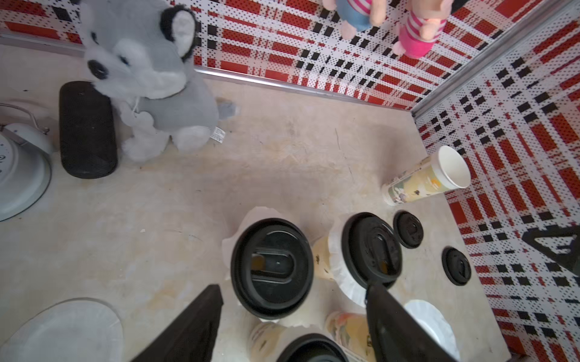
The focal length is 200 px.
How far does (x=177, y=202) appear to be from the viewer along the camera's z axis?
0.35 m

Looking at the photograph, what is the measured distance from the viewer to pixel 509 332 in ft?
1.87

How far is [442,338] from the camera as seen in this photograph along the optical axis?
9.83 inches

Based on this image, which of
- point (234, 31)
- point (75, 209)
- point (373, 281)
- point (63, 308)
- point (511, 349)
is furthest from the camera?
point (511, 349)

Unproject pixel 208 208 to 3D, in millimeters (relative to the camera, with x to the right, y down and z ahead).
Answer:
(-152, 51, 368)

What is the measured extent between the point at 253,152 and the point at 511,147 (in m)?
0.70

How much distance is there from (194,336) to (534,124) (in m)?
0.82

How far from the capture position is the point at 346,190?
50.4 cm

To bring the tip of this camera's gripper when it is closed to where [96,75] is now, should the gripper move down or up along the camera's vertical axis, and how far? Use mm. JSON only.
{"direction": "up", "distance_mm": 156}

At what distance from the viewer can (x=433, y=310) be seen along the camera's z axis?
0.26 meters

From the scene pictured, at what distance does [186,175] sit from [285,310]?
0.29 metres

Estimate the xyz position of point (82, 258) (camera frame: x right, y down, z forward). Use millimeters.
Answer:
(-292, 103, 283)

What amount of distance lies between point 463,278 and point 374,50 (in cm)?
60.9

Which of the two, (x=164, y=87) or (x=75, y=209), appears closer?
(x=164, y=87)

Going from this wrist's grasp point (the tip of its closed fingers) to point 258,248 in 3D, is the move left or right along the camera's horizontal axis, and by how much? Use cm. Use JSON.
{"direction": "left", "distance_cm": 3.3}

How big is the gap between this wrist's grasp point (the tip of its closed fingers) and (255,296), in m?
0.10

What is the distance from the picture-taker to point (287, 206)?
16.91 inches

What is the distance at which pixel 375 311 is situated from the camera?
0.08 metres

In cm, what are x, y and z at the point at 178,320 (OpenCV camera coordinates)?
(-4.0, 4.6, 7.1)

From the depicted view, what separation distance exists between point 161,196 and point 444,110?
883mm

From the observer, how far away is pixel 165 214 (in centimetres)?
34.0

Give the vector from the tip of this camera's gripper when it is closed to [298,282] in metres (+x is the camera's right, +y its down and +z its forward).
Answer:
(0.006, 0.045, 0.104)

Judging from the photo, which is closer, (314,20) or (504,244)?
(314,20)

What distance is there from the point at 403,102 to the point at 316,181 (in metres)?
0.52

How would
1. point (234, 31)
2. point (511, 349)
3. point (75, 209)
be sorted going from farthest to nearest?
point (511, 349) > point (234, 31) > point (75, 209)

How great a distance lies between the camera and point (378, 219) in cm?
26.3

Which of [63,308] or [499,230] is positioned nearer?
[63,308]
